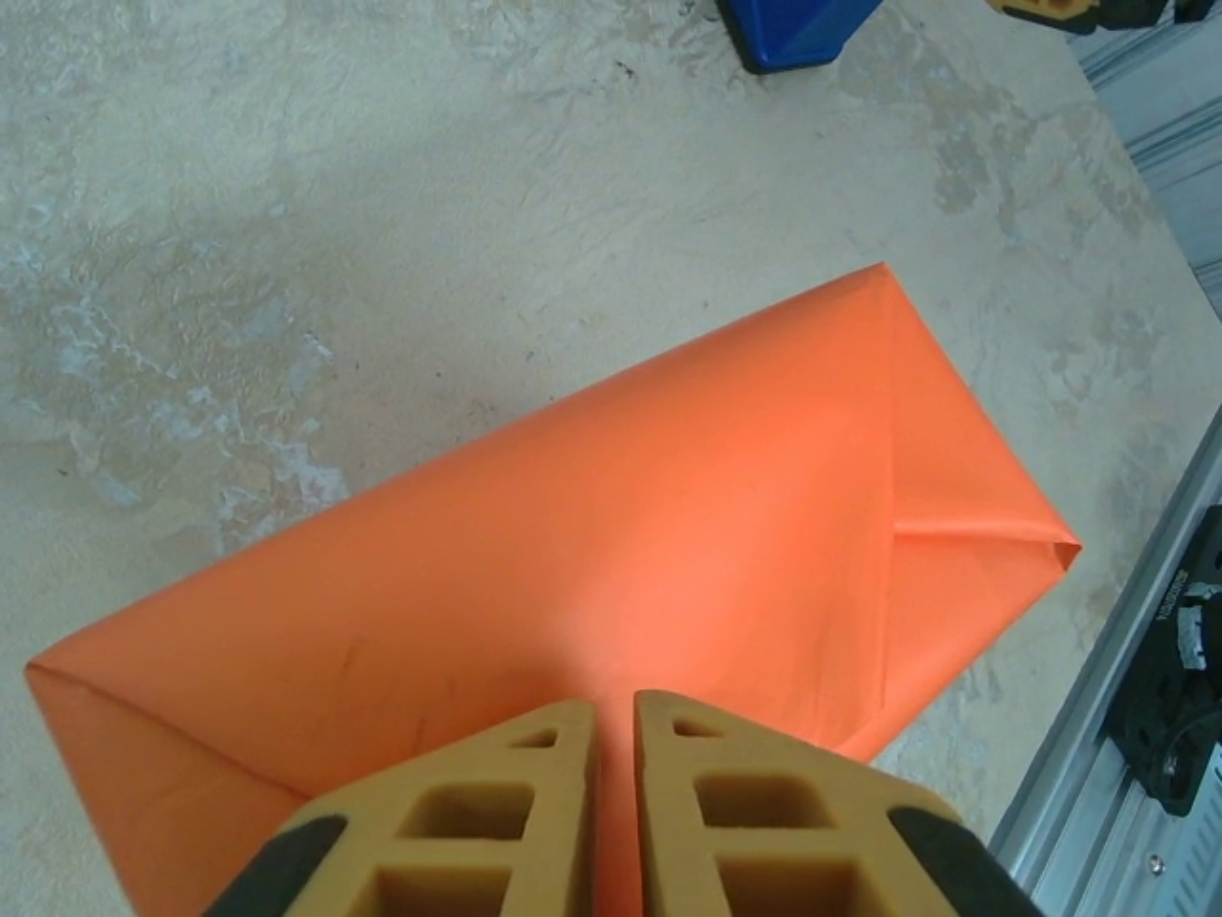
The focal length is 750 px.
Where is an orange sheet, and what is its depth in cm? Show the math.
Location: (783, 526)
Edge pixels: (122, 883), (1012, 459)
Size in pixels = sqrt((1012 - 122)^2 + (883 - 459)^2) = 986 px
Actual size ≈ 14.6 cm
Distance = focal length * actual size / size in pixels = 750 * 14.6 / 986 = 11.1 cm
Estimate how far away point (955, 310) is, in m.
0.393
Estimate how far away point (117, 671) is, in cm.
7.6
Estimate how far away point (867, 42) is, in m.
0.400
